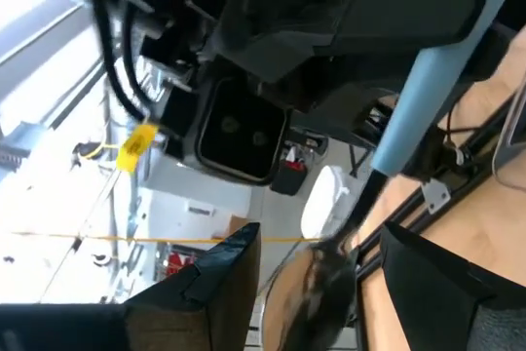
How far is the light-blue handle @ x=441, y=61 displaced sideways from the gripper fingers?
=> 0.030 meters right or so.
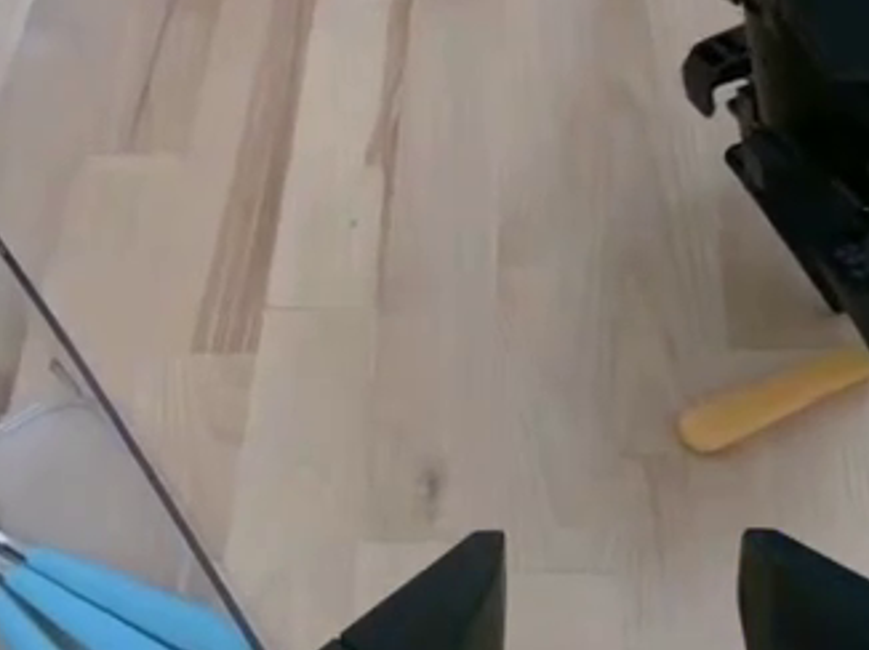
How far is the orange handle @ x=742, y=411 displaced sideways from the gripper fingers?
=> 0.067 meters right or so.
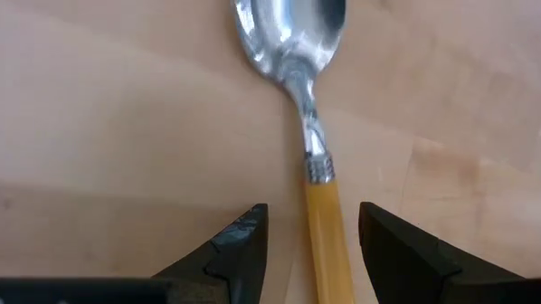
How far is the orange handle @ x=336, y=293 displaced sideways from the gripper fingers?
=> 0.010 meters right or so.
